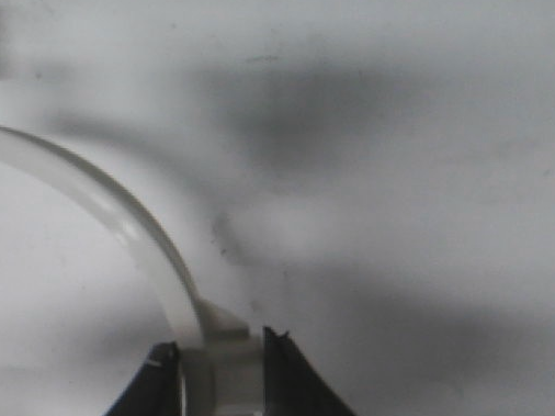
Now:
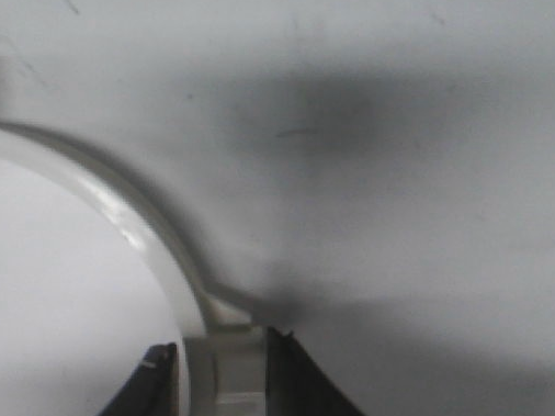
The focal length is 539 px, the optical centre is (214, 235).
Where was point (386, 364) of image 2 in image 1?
[333, 257]
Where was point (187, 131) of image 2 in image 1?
[171, 55]
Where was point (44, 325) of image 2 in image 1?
[49, 220]
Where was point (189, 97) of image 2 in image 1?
[173, 25]
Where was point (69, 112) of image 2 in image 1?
[72, 36]
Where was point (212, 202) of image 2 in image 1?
[192, 117]
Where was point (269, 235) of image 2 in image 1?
[239, 146]
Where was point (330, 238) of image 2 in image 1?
[290, 150]
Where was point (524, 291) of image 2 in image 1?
[448, 197]
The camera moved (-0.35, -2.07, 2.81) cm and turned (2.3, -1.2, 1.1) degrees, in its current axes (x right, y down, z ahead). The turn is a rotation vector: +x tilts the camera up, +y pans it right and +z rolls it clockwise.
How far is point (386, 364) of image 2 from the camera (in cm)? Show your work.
Same point in image 1: (333, 257)
Lens distortion: small
Corrected for the turn = (333, 257) rotated by (-2.3, 1.2, -1.1) degrees = (346, 276)
Disparity in y = 276 - 364 = -88 px
Pixels from centre = 276 - 235 = 41 px
Depth = (focal length × move down - pixels from centre × move ahead) / disparity = (539 × (-2.07) - 41 × 2.81) / (-88) = (-1115.73 - 115.21) / (-88) = -1230.94 / (-88) = 14.0 cm
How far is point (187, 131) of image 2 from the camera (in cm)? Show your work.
Same point in image 1: (171, 55)
Lens distortion: small
Corrected for the turn = (171, 55) rotated by (-2.3, 1.2, -1.1) degrees = (180, 80)
Disparity in y = 80 - 131 = -51 px
Pixels from centre = 80 - 235 = -155 px
Depth = (focal length × move down - pixels from centre × move ahead) / disparity = (539 × (-2.07) - (-155) × 2.81) / (-51) = (-1115.73 - (-435.55)) / (-51) = -680.18 / (-51) = 13.3 cm
